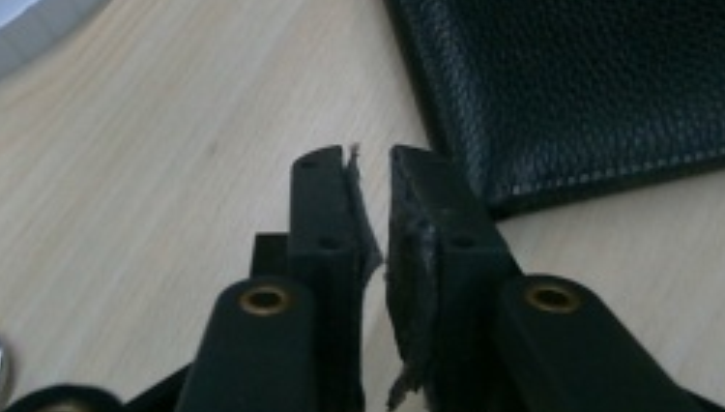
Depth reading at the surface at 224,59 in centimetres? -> Close to 16.8 cm.
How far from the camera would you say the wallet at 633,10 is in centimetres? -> Depth: 15.2 cm.
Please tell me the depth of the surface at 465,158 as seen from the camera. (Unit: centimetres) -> Somewhere near 14.0 cm.
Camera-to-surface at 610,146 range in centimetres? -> 14.0 cm.
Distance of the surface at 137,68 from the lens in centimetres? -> It's 16.8 cm away.
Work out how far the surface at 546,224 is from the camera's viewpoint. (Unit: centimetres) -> The camera is 14.9 cm from the surface at 546,224.
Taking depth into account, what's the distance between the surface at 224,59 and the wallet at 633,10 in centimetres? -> Estimated: 10.4 cm.
